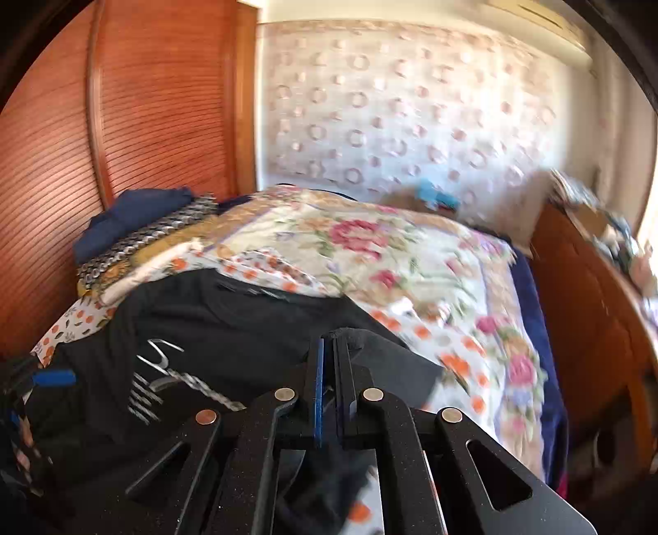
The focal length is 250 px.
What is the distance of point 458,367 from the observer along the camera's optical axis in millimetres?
284

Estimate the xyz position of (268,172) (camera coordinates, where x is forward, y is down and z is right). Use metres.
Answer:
(2.123, -0.998, -0.532)

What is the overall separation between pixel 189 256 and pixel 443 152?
69.61 inches

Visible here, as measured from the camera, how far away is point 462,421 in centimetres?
6.0

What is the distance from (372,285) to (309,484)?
691 millimetres

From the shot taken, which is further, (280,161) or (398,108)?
(280,161)

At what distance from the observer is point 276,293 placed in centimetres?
37.3

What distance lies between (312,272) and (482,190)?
1.49 metres

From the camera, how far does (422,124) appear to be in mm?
1462

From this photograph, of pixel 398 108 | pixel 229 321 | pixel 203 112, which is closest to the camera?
pixel 229 321

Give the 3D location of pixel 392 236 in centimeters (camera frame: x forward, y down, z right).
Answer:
(107.1, -20.1, 27.9)

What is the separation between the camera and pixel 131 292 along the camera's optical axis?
12.51 inches

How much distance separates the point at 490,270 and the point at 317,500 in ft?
3.49

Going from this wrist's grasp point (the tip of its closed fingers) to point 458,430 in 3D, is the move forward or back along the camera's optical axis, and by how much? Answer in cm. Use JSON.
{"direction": "back", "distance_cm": 7.3}

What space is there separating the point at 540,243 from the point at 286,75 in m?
2.28

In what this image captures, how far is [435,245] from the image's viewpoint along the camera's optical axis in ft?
3.40

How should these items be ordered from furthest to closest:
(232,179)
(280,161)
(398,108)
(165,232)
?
1. (280,161)
2. (398,108)
3. (232,179)
4. (165,232)

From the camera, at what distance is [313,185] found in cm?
205.6

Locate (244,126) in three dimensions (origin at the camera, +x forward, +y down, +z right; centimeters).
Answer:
(174.5, -128.2, -67.9)

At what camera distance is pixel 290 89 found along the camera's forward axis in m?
1.58

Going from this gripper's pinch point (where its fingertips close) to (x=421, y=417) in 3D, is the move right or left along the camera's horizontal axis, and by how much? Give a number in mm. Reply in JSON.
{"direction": "right", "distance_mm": 28}

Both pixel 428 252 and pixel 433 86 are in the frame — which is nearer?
pixel 428 252

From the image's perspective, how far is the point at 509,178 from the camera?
1.37 metres

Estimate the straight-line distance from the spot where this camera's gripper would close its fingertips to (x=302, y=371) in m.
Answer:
0.04

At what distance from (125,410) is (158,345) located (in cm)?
10.4

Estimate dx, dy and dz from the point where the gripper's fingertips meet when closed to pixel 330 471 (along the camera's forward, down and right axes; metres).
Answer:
(0.054, 0.130, 0.002)

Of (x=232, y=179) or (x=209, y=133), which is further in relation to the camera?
(x=232, y=179)
